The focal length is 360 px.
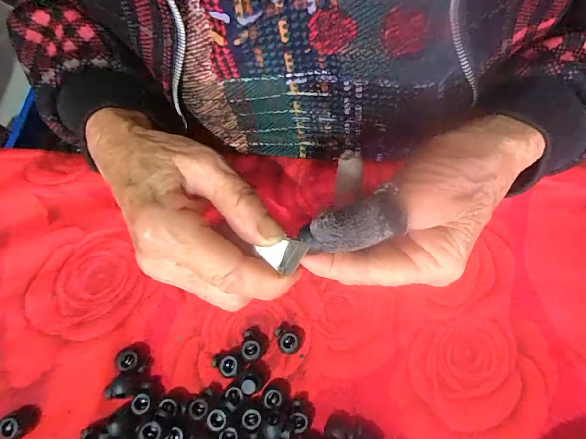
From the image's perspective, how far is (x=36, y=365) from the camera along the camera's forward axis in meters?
0.237

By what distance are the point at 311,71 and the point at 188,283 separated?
0.137 m

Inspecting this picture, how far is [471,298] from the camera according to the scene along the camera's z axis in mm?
246

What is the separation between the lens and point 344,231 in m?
0.171

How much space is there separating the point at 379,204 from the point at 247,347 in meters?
0.132

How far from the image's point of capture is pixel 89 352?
239 millimetres

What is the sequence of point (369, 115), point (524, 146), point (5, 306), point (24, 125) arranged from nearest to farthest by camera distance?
point (524, 146) → point (369, 115) → point (5, 306) → point (24, 125)

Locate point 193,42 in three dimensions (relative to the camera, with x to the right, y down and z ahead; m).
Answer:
(-0.056, -0.102, 0.204)

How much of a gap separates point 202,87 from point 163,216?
0.315ft

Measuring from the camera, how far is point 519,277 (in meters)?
0.247

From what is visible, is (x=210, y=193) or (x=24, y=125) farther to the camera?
(x=24, y=125)

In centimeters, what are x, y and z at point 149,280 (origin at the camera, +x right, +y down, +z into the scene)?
(-9.9, 4.2, 25.6)

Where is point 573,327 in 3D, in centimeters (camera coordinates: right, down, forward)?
(19.3, 7.4, 23.7)

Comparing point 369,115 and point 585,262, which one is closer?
point 369,115

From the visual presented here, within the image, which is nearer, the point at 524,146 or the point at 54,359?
the point at 524,146

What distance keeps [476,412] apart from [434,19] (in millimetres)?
234

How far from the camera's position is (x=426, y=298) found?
24.8cm

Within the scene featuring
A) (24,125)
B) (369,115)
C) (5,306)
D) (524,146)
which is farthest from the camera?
(24,125)

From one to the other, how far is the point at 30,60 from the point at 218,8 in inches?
7.02

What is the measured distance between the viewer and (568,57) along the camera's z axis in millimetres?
201

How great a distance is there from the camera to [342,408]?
0.231m

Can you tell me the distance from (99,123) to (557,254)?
0.316m

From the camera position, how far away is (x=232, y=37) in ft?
0.576
